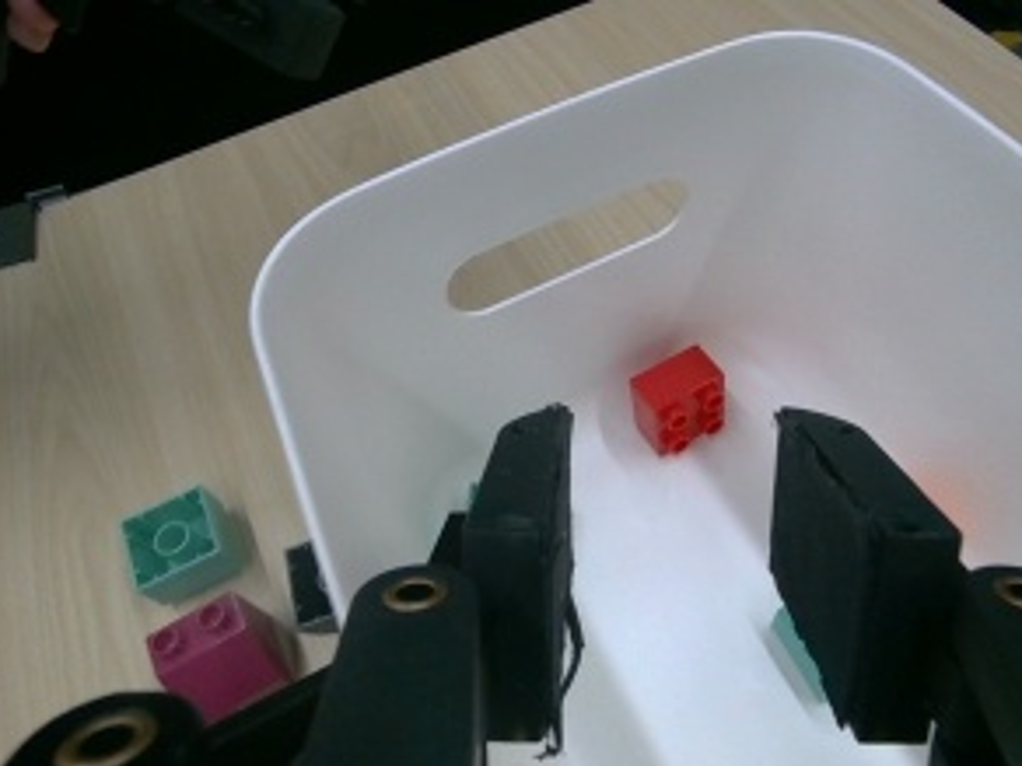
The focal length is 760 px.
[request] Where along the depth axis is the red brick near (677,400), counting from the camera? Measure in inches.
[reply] ~11.2 in
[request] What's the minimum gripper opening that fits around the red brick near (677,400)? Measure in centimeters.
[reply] ~3.6 cm
